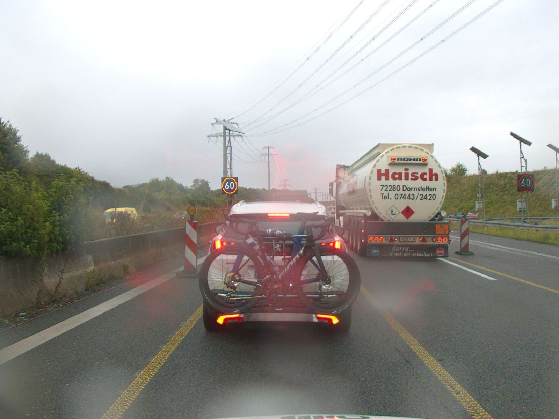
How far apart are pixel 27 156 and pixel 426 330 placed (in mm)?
71935

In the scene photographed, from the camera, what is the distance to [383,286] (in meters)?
11.0

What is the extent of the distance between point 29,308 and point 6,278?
0.52 m

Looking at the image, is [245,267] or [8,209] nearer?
[245,267]

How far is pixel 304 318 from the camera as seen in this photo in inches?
221

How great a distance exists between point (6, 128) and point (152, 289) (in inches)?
2673

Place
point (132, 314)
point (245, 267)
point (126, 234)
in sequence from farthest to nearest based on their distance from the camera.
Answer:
1. point (126, 234)
2. point (132, 314)
3. point (245, 267)

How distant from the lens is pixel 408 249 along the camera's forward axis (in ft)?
52.5

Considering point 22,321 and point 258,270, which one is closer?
point 258,270

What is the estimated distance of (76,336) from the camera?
6.83m

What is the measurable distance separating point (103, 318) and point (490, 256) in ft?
45.5

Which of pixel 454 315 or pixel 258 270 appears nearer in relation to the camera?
pixel 258 270

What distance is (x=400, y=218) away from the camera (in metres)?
16.1

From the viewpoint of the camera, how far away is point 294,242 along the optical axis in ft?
19.4

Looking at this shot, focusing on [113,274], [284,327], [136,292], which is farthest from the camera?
[113,274]

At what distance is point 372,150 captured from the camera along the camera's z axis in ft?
61.0

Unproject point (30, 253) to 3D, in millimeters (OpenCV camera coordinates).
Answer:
(-3502, 585, 8037)

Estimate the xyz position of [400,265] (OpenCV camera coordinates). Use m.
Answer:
(3.37, 1.48, 15.57)

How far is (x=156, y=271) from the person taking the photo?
1324 cm

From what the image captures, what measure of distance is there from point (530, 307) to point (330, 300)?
454 cm

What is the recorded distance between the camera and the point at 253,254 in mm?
5709

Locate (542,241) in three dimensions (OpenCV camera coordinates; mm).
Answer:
(12405, 1439, 26302)

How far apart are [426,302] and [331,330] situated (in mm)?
3919
